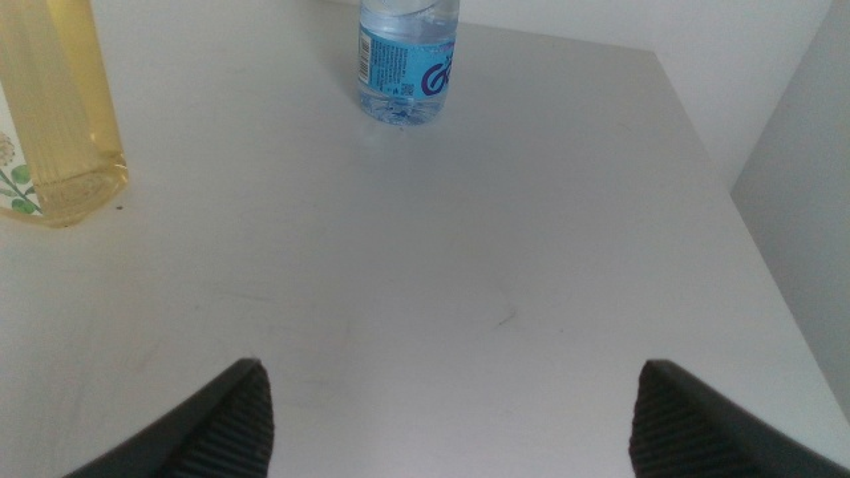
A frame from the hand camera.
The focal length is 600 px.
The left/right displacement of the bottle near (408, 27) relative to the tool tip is 1.7 cm to the left.
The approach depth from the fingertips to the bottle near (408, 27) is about 29.9 cm.
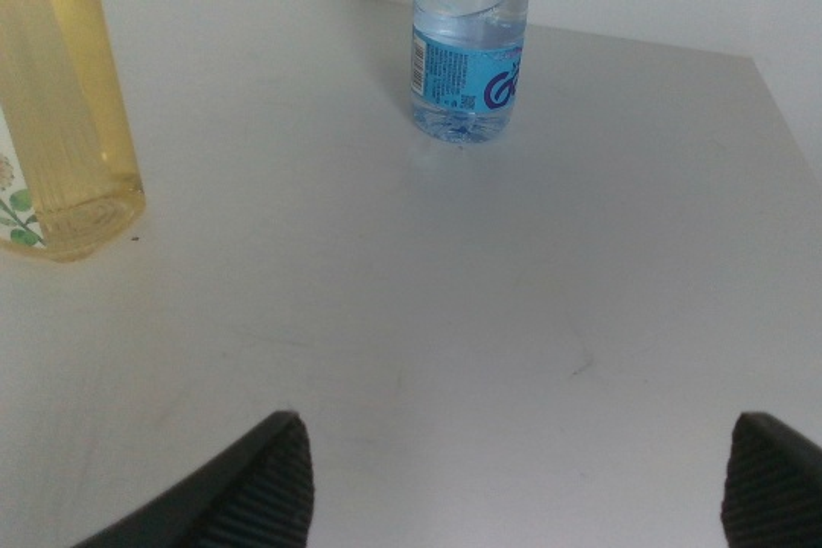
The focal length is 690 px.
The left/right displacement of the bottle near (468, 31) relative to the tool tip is 1.7 cm to the left.
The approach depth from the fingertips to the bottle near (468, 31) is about 29.8 cm.
